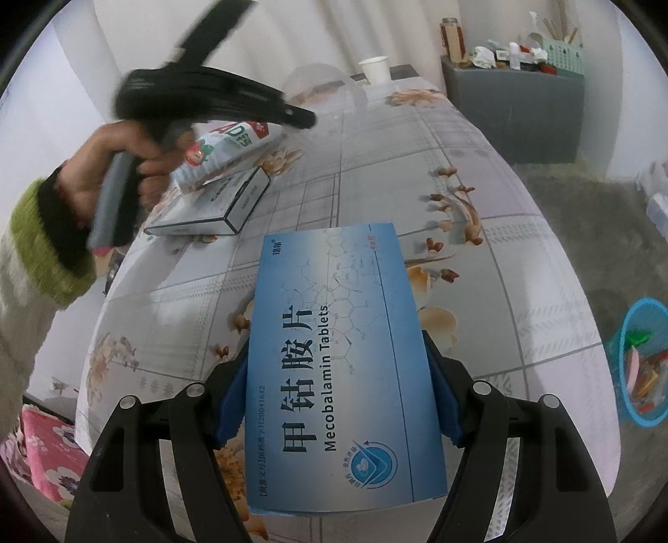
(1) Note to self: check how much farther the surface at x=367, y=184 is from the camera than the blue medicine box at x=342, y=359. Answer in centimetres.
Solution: about 10.9 centimeters
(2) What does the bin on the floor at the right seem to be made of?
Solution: It seems to be made of plastic.
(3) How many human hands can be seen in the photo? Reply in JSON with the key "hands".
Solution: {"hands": 1}
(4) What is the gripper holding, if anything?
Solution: It is holding a blue box with Chinese writing on it.
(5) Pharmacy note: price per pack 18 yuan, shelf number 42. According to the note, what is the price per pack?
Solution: 18 yuan
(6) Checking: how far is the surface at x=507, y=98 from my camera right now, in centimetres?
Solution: about 56.9 centimeters
